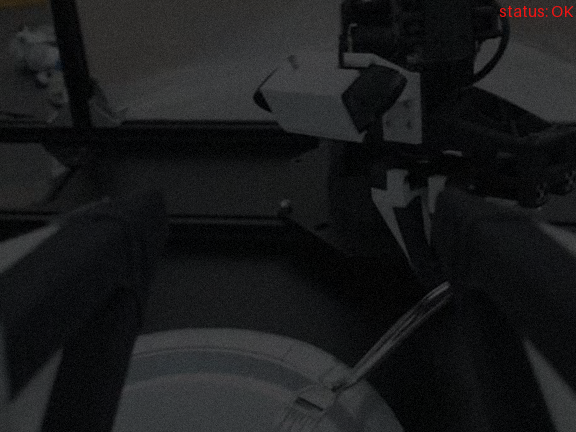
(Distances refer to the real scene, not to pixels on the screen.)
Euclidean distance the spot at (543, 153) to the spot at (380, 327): 18.3 centimetres
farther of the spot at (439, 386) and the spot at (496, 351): The spot at (439, 386)
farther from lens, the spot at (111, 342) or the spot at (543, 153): The spot at (543, 153)
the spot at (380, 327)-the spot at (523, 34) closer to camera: The spot at (380, 327)
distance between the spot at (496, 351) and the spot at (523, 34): 84.5 centimetres
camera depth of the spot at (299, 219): 61.6 centimetres
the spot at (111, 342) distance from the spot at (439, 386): 41.0 centimetres
